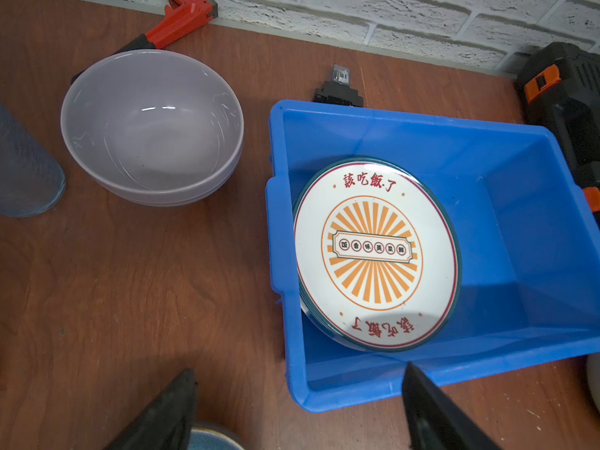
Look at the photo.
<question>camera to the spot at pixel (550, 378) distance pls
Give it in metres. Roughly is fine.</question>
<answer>About 0.33 metres from the camera.</answer>
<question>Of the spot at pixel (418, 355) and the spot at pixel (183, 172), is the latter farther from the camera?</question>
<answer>yes</answer>
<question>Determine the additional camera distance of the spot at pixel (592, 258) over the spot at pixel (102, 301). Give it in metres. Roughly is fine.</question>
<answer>My estimate is 0.04 metres.</answer>
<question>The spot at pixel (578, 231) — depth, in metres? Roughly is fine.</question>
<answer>0.29 metres from the camera.</answer>
